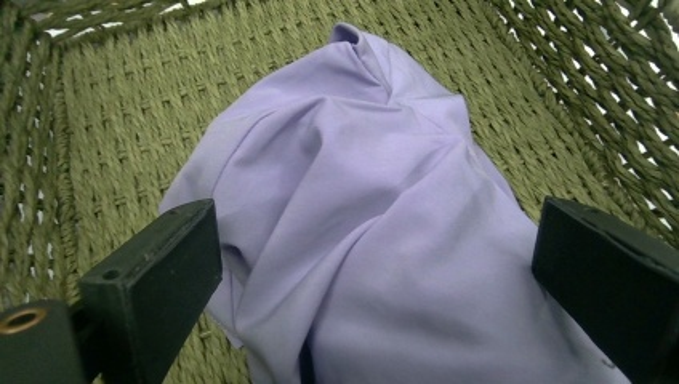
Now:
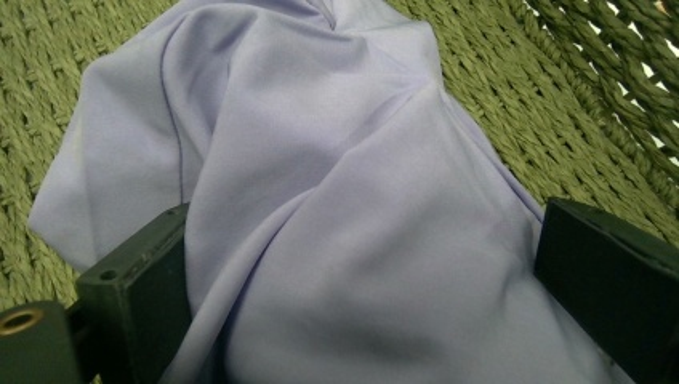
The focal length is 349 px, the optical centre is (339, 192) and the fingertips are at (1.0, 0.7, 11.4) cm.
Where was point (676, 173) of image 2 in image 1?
[665, 231]
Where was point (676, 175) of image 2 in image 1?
[665, 233]
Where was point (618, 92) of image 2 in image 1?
[619, 161]
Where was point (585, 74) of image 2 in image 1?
[592, 143]
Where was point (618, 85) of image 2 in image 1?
[619, 156]
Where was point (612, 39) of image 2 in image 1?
[614, 120]
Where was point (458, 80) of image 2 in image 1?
[488, 139]
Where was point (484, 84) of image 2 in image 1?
[509, 143]
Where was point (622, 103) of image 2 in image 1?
[621, 170]
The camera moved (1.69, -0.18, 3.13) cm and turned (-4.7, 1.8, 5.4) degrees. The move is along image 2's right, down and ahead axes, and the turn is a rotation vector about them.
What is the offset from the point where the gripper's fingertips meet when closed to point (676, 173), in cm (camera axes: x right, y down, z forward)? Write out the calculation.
Match in image 1: (665, 231)
Lens distortion: small
Corrected for the turn = (665, 231) rotated by (4.7, -1.8, -5.4) degrees = (645, 172)
Parallax in x = 645 - 676 = -31 px
Pixels from centre = 645 - 339 = 306 px
Depth = (focal length * move right - pixels from centre * move ahead) / parallax = (349 * 1.69 - 306 * 3.13) / (-31) = (589.81 - 957.78) / (-31) = -367.97 / (-31) = 11.9 cm
Right of the camera = (x - centre x) * depth / focal length = (676 - 339) * 11.9 / 349 = 11.5 cm
Down from the camera = (y - centre y) * depth / focal length = (173 - 192) * 11.9 / 349 = -0.6 cm
Offset = (right, down, depth) - fingertips = (11.5, -0.6, 11.9) - (1.0, 0.7, 11.4) = (10.5, -1.3, 0.5) cm
Would closing now pinch that exact spot? no
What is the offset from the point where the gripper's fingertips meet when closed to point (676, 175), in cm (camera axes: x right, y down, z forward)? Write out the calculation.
Match in image 1: (665, 233)
Lens distortion: small
Corrected for the turn = (665, 233) rotated by (4.7, -1.8, -5.4) degrees = (645, 174)
Parallax in x = 645 - 676 = -31 px
Pixels from centre = 645 - 339 = 306 px
Depth = (focal length * move right - pixels from centre * move ahead) / parallax = (349 * 1.69 - 306 * 3.13) / (-31) = (589.81 - 957.78) / (-31) = -367.97 / (-31) = 11.9 cm
Right of the camera = (x - centre x) * depth / focal length = (676 - 339) * 11.9 / 349 = 11.5 cm
Down from the camera = (y - centre y) * depth / focal length = (175 - 192) * 11.9 / 349 = -0.6 cm
Offset = (right, down, depth) - fingertips = (11.5, -0.6, 11.9) - (1.0, 0.7, 11.4) = (10.5, -1.3, 0.5) cm
Would closing now pinch that exact spot? no
